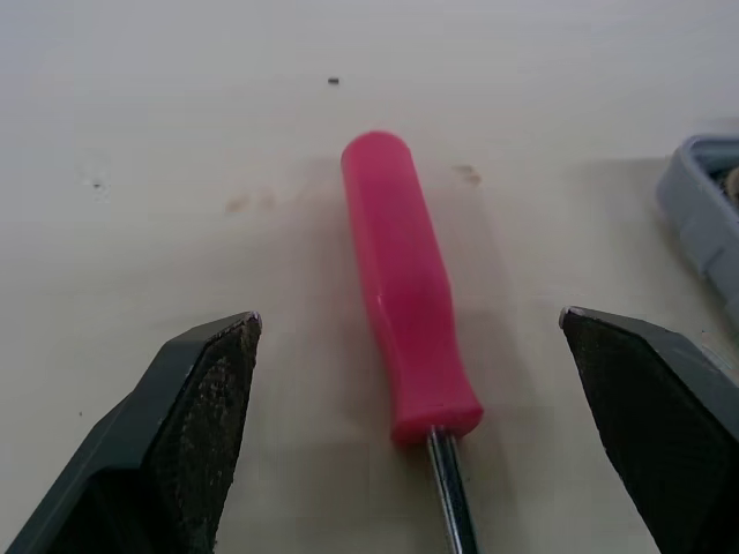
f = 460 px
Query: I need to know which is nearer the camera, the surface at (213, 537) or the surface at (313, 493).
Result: the surface at (213, 537)
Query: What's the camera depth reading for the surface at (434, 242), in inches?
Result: roughly 4 inches
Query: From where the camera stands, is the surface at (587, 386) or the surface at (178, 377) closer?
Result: the surface at (178, 377)
